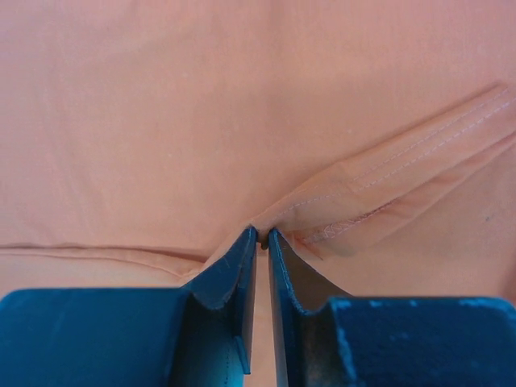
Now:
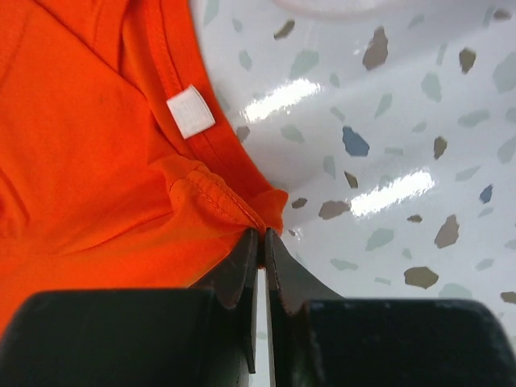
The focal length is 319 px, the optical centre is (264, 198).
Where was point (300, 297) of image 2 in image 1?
on the gripper
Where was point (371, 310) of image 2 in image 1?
on the gripper
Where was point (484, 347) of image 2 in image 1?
on the gripper
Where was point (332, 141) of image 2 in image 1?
out of view
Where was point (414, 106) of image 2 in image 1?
out of view
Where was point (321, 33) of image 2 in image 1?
out of view
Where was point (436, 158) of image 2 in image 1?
out of view
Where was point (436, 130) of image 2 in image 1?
out of view
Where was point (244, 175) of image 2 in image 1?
out of view
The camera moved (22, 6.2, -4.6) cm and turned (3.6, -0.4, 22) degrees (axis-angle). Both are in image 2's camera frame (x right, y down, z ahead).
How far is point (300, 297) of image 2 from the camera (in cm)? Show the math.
In image 1: it moves with the camera, so can't triangulate
Depth by eye ~ 7.2 cm
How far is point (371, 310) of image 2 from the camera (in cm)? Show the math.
In image 1: it moves with the camera, so can't triangulate
Depth by eye ~ 3.3 cm
